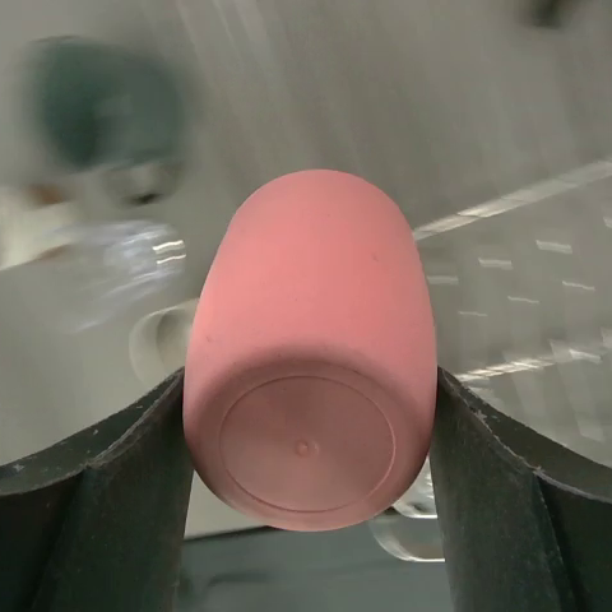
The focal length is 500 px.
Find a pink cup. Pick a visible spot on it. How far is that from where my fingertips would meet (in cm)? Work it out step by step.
Where the fingertips would meet: at (315, 378), depth ~ 14.9 cm
Pink cup: at (302, 273), depth ~ 11.5 cm
Forward = object depth - fingertip depth = 11.5 - 14.9 = -3.4 cm
Right of the fingertips ~ -0.2 cm
Down from the fingertips ~ -2.9 cm
Distance = sqrt(forward**2 + right**2 + down**2) = sqrt((-3.4)**2 + (-0.2)**2 + (-2.9)**2) = 4.5 cm
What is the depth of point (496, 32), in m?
0.311
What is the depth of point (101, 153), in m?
0.381
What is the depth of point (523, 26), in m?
0.304
